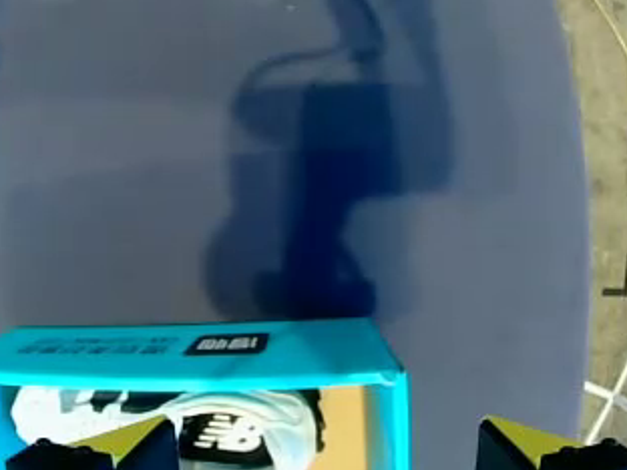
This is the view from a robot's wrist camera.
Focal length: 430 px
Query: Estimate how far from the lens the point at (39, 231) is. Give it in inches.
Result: 14 inches
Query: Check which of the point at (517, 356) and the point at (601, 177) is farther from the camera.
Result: the point at (601, 177)
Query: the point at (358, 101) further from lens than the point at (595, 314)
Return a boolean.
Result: false
